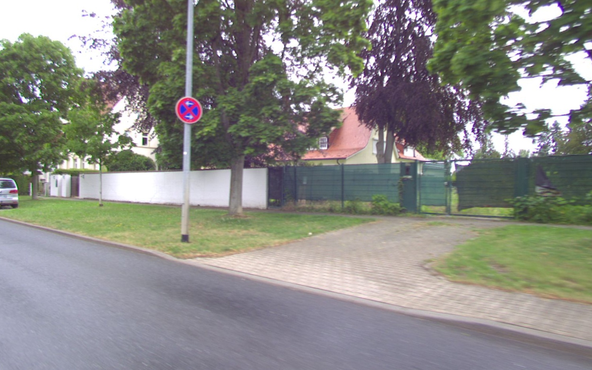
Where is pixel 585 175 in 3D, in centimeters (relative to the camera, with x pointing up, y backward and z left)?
(24, -1066, -781)

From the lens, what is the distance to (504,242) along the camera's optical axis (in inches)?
308

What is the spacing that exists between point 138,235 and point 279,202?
9077mm

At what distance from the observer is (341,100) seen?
12.5m

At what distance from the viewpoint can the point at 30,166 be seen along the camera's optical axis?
89.9 feet

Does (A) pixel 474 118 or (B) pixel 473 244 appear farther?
(A) pixel 474 118

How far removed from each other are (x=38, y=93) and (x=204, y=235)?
90.8 ft

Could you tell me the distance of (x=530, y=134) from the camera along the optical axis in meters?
7.33

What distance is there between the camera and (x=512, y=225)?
971 centimetres

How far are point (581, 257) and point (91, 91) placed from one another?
2070cm

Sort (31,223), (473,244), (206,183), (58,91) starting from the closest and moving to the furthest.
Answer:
1. (473,244)
2. (31,223)
3. (206,183)
4. (58,91)

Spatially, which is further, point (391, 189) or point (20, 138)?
point (20, 138)

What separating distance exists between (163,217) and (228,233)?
252 inches

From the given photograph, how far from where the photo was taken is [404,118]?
2991 cm

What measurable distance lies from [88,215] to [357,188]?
37.9ft

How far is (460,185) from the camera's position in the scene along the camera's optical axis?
12.9 metres

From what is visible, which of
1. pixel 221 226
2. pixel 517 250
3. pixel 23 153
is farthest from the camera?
pixel 23 153

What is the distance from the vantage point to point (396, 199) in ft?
47.0

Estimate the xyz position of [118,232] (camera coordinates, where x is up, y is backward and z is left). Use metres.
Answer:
(-1.28, -11.10, 4.93)

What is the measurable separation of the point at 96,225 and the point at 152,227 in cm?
206

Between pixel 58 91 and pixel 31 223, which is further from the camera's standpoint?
pixel 58 91

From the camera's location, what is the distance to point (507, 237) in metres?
8.29

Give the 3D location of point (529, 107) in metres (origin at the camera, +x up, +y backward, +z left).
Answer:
(1.35, -7.02, -4.16)
